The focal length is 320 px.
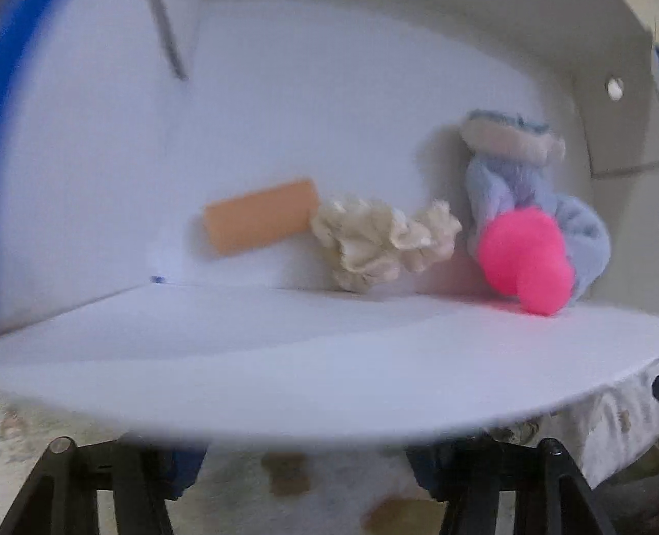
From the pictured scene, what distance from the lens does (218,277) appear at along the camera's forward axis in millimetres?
131

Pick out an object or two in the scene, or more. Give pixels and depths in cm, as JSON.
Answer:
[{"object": "pink ball toy", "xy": [523, 259], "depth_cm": 12.0}, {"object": "pale blue plush", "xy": [510, 182], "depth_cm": 14.1}, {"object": "orange block", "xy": [259, 223], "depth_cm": 12.7}]

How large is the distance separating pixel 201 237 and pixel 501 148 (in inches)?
6.07

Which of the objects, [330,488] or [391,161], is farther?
[391,161]

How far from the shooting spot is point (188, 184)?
0.129 meters

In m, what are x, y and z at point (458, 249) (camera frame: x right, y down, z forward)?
(0.069, -0.010, 0.159)

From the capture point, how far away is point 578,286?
0.443 feet

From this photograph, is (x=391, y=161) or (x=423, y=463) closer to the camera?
(x=423, y=463)

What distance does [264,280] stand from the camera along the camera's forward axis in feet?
0.444

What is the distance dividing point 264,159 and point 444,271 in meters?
0.105

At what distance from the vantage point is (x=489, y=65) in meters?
0.168

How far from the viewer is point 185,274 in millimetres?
127

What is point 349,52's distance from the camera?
14.6 cm

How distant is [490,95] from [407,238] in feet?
0.459

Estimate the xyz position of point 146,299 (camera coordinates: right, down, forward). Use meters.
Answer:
(-0.062, 0.010, 0.094)

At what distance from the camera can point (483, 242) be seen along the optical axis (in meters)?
0.136
